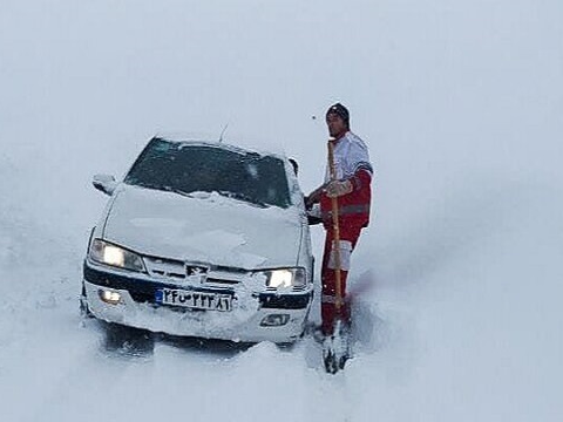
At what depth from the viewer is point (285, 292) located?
222 inches

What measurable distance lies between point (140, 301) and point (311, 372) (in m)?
1.23

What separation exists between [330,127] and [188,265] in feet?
7.27

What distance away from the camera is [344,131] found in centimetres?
713

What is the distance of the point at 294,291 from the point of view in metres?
5.71

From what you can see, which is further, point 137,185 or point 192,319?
point 137,185

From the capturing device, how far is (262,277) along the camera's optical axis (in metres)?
5.59

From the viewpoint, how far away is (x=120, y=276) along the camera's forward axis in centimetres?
544

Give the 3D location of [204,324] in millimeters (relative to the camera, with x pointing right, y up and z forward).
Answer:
(-491, -724, 5466)

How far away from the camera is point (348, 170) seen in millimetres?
6995

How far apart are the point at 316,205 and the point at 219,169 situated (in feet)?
3.08

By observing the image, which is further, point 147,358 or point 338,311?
point 338,311

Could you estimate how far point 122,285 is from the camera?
544 cm

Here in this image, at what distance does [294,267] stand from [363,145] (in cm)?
167

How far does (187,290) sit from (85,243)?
318 cm

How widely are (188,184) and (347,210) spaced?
1.30 meters

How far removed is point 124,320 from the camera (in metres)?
5.49

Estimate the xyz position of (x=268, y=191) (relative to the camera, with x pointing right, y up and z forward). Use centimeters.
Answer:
(-11, 16, 692)

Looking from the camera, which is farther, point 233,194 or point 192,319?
point 233,194

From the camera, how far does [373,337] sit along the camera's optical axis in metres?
6.40

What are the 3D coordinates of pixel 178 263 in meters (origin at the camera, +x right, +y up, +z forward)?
(-0.66, -0.33, 5.46)
